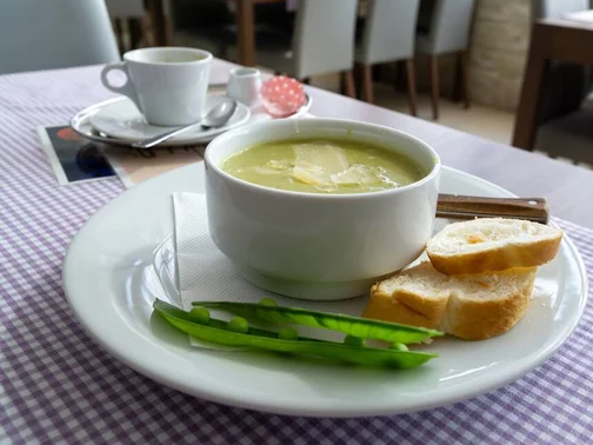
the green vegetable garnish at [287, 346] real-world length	137 mm.
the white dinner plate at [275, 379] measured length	240 mm.
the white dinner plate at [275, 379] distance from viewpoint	446 mm.
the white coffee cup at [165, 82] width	88 mm.
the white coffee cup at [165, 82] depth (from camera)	773 mm.
